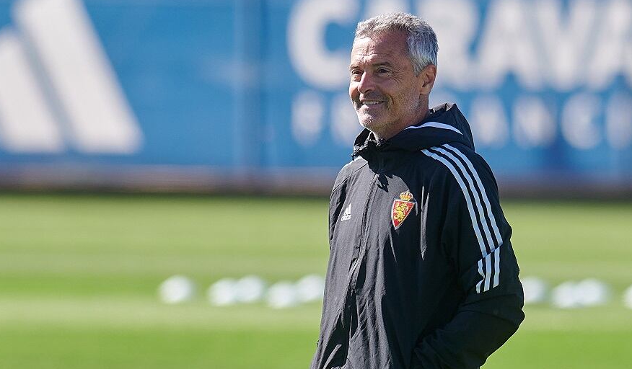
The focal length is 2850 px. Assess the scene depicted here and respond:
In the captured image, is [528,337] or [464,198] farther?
[528,337]

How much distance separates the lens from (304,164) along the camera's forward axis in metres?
67.8

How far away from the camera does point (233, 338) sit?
24850mm

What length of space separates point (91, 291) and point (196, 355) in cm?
926

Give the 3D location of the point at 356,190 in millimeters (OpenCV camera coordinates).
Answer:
(130, 20, 9124)

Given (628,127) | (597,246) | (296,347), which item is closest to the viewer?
(296,347)

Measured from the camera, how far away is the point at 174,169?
67.2 meters

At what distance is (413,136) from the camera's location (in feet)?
28.6

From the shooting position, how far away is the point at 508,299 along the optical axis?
8683mm

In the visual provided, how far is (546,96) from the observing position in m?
68.5

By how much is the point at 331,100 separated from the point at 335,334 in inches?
2325

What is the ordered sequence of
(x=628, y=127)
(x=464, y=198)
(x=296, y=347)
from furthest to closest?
1. (x=628, y=127)
2. (x=296, y=347)
3. (x=464, y=198)

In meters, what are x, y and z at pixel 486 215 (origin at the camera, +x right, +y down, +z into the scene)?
(0.51, 0.09, 8.50)

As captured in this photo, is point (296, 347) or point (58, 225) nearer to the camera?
point (296, 347)

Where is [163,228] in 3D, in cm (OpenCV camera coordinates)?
(-266, 77, 4974)

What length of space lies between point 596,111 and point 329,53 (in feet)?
21.5

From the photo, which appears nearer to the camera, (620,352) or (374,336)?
(374,336)

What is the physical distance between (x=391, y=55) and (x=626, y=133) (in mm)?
59772

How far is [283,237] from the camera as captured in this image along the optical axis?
46.3m

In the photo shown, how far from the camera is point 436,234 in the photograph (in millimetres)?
8497

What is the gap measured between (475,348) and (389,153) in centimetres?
71

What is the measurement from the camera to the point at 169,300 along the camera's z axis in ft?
98.8

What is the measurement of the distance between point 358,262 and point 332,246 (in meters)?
0.52
